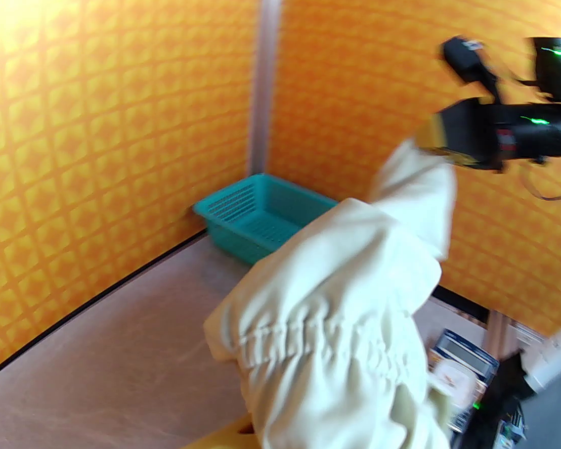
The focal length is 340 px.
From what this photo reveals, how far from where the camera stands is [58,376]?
0.439 metres

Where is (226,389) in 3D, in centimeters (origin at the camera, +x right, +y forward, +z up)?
(-8.4, 48.7, -26.0)

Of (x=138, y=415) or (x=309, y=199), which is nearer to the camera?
(x=138, y=415)

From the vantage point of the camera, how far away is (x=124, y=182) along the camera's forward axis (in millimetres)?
612

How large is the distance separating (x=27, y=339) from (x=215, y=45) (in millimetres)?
734

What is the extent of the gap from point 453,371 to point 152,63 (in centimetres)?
76.4

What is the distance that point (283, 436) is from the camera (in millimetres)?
69

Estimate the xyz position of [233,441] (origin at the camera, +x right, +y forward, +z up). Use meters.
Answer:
(-0.011, 0.067, -0.051)

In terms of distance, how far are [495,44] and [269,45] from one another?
534 millimetres

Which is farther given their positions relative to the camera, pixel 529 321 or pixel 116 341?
pixel 529 321

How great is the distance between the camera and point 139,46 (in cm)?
50.7

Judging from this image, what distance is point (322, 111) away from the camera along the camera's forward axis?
773 mm

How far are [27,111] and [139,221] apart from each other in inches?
14.23

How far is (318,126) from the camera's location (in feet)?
2.616

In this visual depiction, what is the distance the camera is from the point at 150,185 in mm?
673

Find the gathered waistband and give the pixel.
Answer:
[313,333]

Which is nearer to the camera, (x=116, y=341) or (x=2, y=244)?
(x=2, y=244)

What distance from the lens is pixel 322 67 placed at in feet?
2.371
